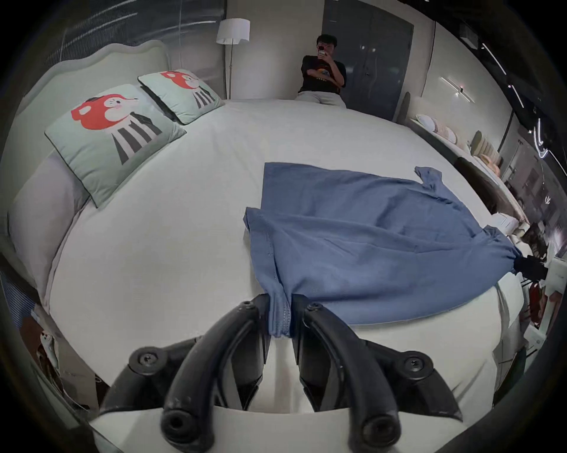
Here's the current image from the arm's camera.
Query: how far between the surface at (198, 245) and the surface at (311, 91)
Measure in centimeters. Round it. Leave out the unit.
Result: 161
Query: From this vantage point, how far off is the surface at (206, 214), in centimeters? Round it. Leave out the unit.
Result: 26
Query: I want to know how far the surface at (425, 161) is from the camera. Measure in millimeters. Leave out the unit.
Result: 531
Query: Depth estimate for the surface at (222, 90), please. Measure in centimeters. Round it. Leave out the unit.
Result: 173
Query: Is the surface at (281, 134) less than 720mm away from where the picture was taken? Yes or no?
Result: yes
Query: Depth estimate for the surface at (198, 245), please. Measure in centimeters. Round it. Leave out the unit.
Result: 22
